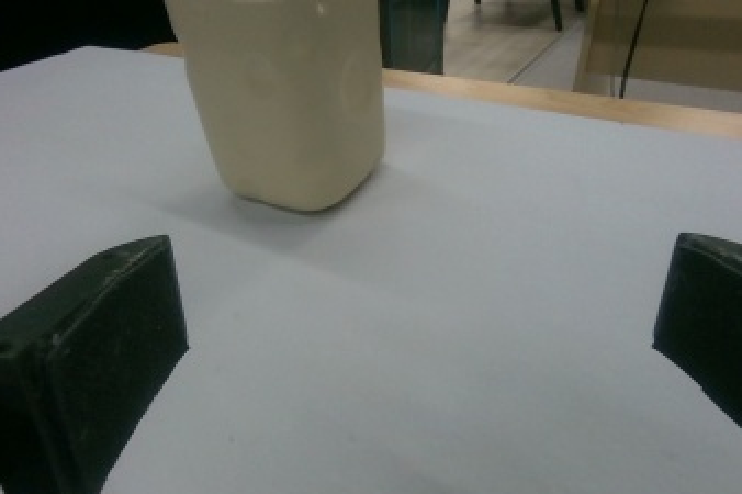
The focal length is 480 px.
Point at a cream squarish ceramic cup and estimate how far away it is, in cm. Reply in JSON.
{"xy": [284, 73], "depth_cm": 20.8}
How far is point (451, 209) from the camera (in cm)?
25.5
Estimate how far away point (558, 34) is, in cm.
285.5
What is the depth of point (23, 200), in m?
0.294
